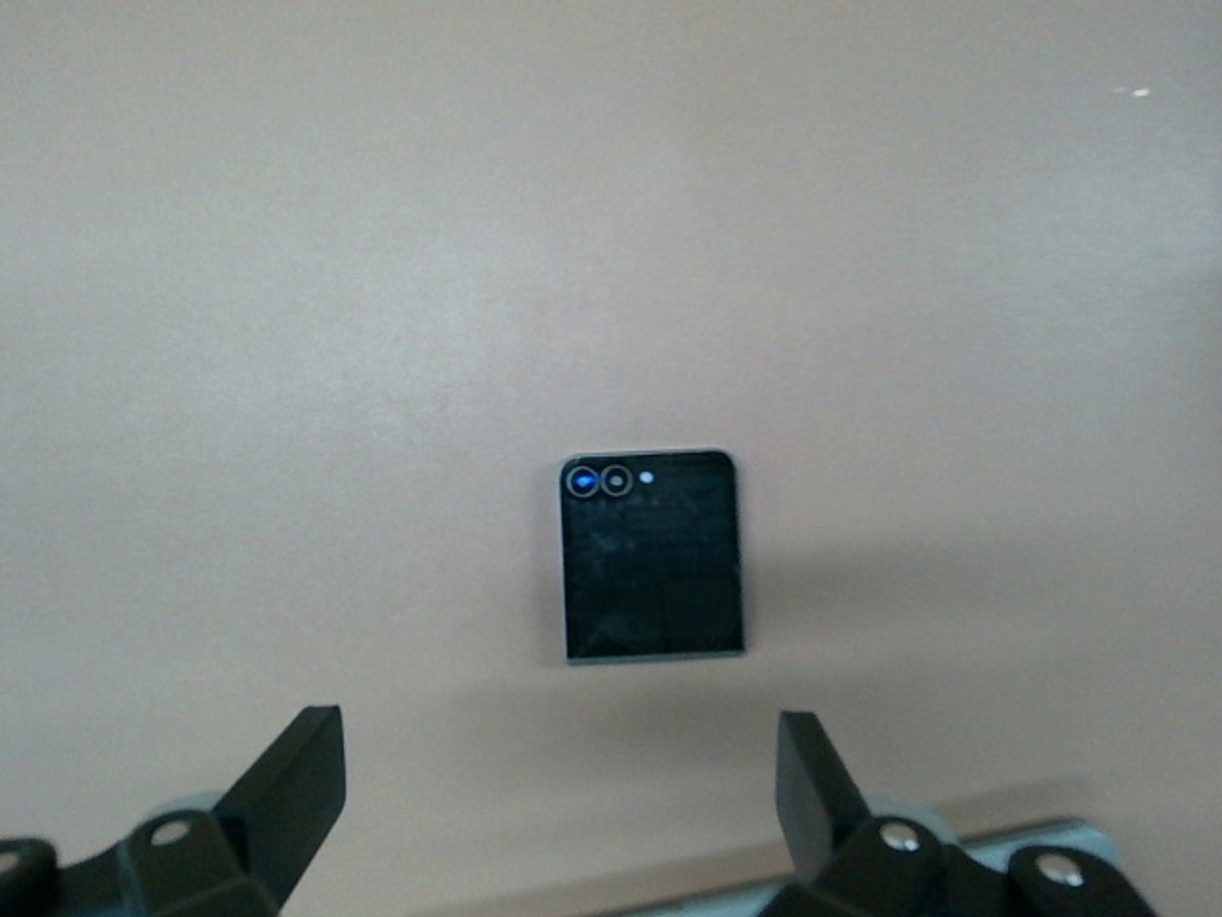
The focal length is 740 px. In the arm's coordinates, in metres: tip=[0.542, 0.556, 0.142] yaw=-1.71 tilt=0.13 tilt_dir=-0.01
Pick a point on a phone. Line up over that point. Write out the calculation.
Phone: at (646, 516)
Where the gripper would land: (591, 615)
Gap right in the image ≈ 0.022 m
Gap up in the image ≈ 0.038 m
Image right, in the arm's axes = (cos(yaw), sin(yaw)) = (cos(-1.71), sin(-1.71)) = (-0.139, -0.990)
Image up, in the arm's axes = (-sin(yaw), cos(yaw)) = (0.990, -0.139)
Move = gap right × image right + gap up × image up = 0.022 × (-0.139, -0.990) + 0.038 × (0.990, -0.139) = (0.035, -0.027) m
New position = tip + move = (0.542, 0.556) + (0.035, -0.027) = (0.577, 0.529) m
Distance to move = √(0.035² + (-0.027)²) = 0.044 m
Lined up already (within 0.02 m)? 0.044 ≥ 0.02, so no
